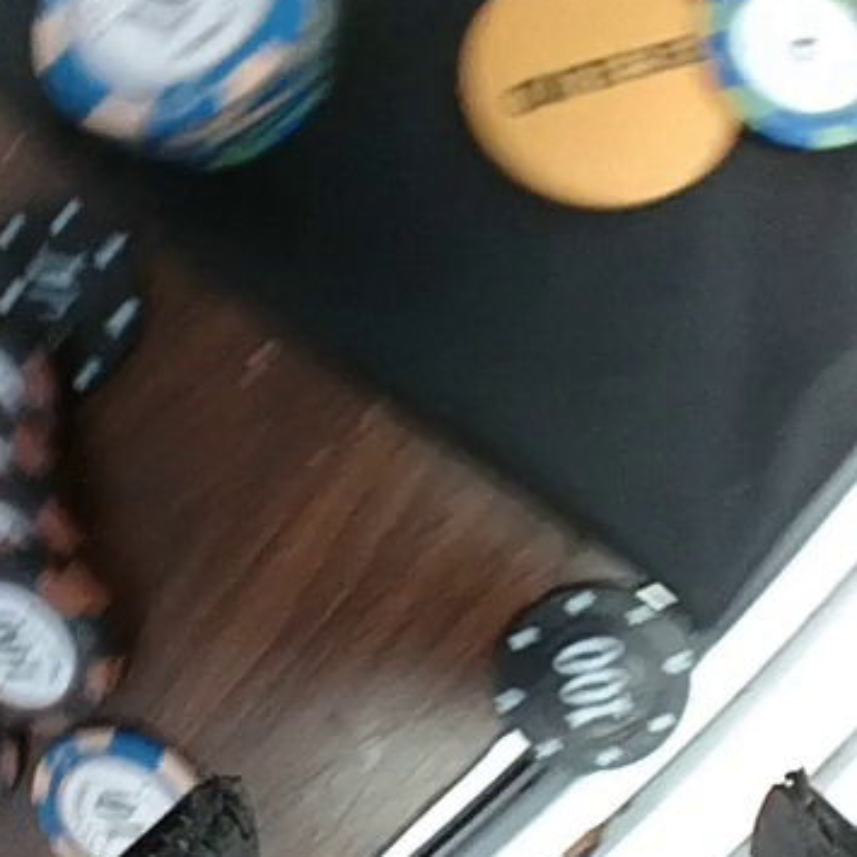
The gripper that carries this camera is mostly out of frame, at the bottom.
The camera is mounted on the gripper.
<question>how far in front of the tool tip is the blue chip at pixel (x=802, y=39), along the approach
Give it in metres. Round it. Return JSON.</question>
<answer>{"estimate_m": 0.09}</answer>
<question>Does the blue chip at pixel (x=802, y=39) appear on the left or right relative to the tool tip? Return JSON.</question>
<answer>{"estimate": "right"}</answer>
